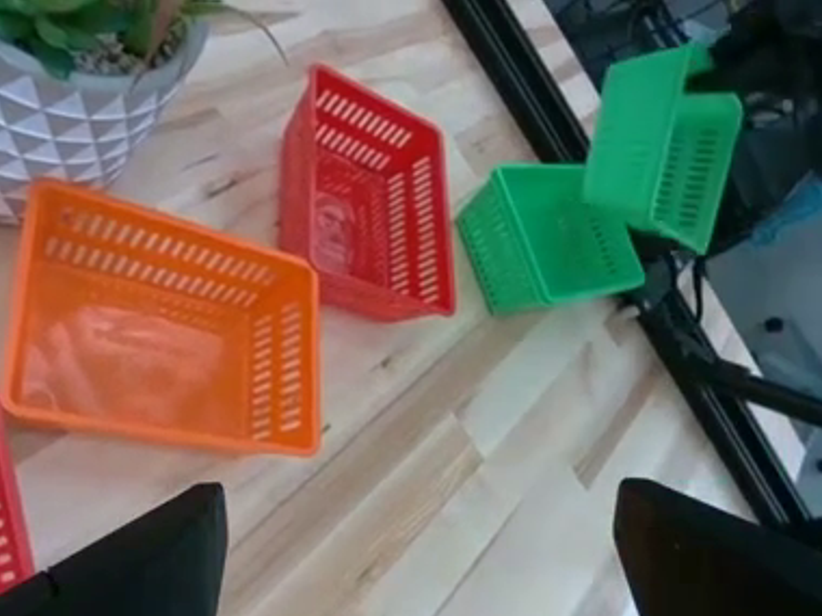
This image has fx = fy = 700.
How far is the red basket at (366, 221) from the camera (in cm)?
48.8
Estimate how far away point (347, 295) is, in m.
0.445
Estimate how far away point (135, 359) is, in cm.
38.0
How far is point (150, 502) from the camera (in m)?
0.363
